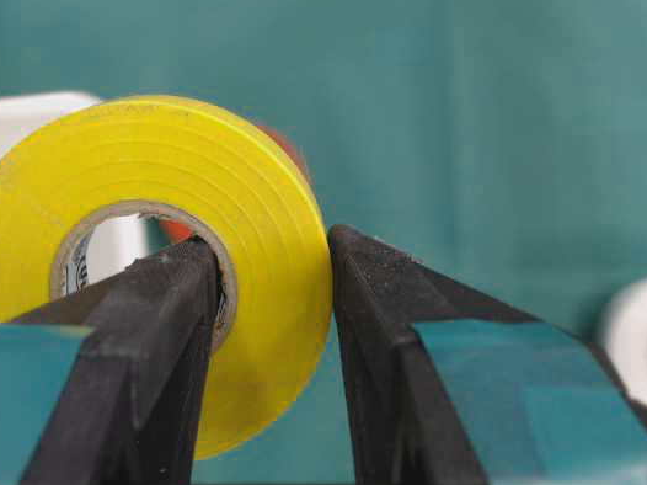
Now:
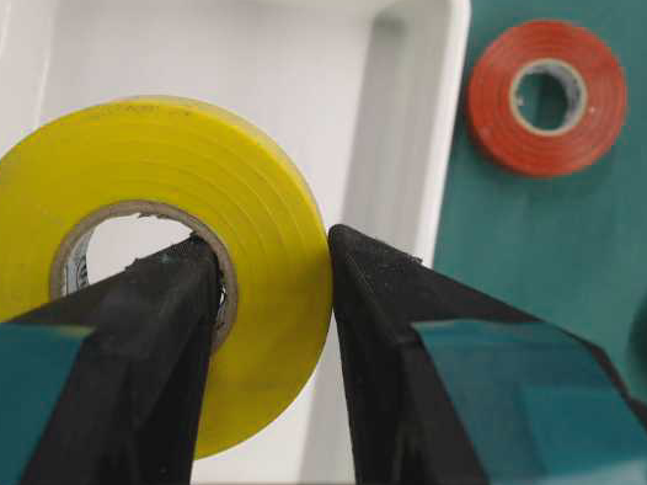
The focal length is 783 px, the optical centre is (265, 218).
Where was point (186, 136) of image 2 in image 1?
moved
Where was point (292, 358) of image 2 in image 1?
moved
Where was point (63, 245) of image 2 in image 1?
moved
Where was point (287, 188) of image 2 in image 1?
moved
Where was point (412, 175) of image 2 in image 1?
hidden
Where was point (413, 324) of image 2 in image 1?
on the gripper
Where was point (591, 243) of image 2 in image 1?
hidden
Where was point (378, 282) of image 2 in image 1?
on the gripper
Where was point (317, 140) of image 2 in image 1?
hidden
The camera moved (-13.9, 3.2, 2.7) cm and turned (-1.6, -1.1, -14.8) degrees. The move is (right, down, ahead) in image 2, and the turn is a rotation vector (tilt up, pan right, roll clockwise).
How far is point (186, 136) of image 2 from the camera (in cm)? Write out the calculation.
In image 1: it moved, so can't triangulate
Depth by eye ~ 14.3 cm
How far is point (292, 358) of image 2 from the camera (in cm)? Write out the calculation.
In image 1: it moved, so can't triangulate
Depth by eye ~ 15.5 cm
